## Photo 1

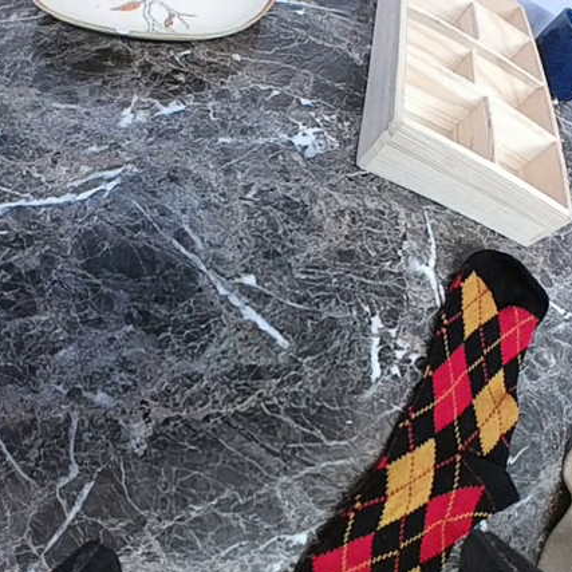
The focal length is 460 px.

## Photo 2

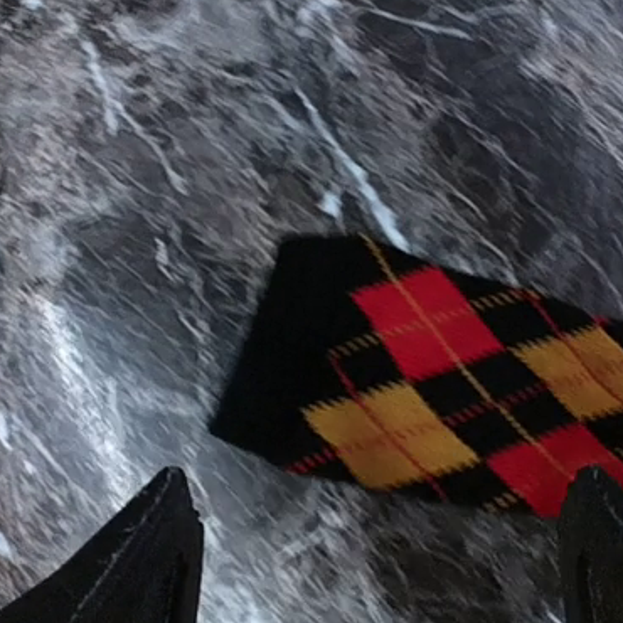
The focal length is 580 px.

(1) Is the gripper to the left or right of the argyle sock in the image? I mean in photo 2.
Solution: left
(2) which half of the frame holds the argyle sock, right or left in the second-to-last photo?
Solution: right
